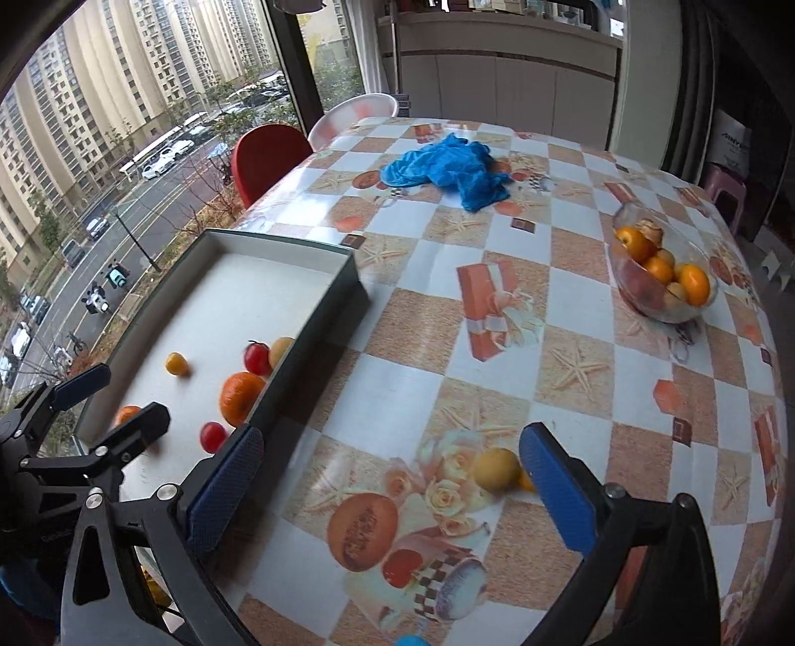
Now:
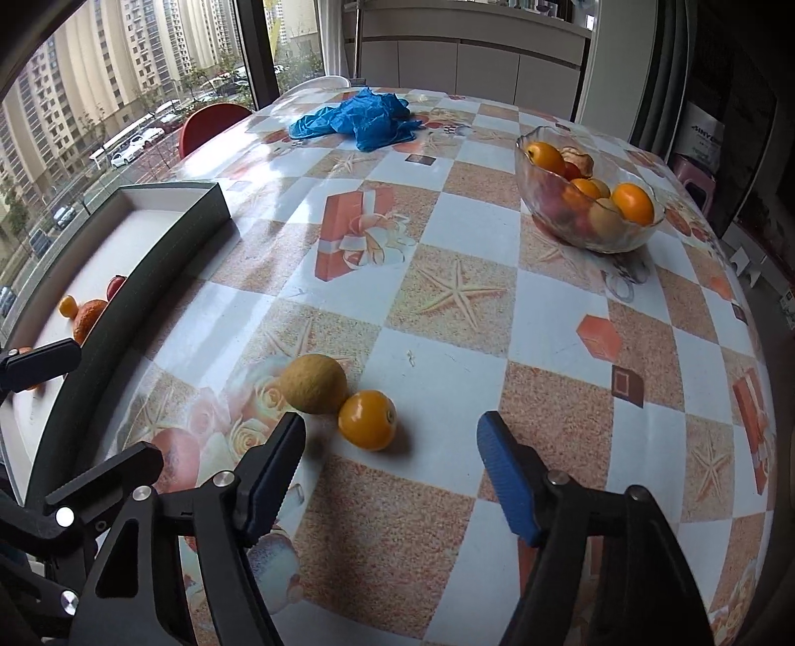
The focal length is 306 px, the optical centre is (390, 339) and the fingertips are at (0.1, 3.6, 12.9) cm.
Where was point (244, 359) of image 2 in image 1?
[429, 432]
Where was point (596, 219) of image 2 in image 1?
[668, 299]
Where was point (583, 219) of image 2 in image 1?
[659, 298]
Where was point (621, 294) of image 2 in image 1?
[680, 357]
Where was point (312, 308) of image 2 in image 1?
[478, 387]
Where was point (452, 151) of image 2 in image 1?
[546, 213]
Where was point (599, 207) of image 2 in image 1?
[672, 296]
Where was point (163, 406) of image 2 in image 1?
[347, 475]
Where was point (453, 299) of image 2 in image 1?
[576, 375]
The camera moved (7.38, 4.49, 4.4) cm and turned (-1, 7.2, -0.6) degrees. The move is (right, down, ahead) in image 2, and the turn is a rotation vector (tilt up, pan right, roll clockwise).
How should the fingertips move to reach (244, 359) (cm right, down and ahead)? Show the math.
Same point in image 1: (429, 432)
Lens distortion: too large to triangulate
Depth by eye: about 14.3 cm
Right of the camera: about -7.4 cm
Down from the camera: about 1.0 cm
Offset = (right, down, depth) - fingertips = (-7.4, 1.0, 14.3) - (0.1, 3.6, 12.9) = (-7.5, -2.6, 1.4) cm
Is that point where the fingertips would close? no
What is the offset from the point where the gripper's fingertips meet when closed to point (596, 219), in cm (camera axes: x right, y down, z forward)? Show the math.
Same point in image 1: (668, 299)
Lens distortion: too large to triangulate
Depth by eye: about 14.4 cm
Right of the camera: about 12.5 cm
Down from the camera: about -7.3 cm
Offset = (right, down, depth) - fingertips = (12.5, -7.3, 14.4) - (0.1, 3.6, 12.9) = (12.4, -10.9, 1.5) cm
Is that point where the fingertips would close? no
